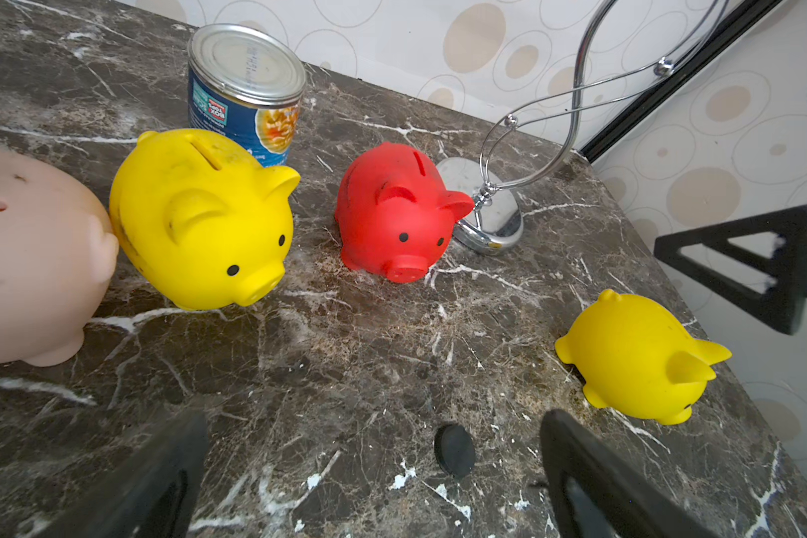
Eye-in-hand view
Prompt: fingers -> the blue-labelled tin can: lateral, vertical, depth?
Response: 8.5 centimeters to the left / 6.9 centimeters up / 18.5 centimeters forward

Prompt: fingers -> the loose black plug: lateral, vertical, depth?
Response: 6.6 centimeters to the right / 17.2 centimeters down / 10.3 centimeters forward

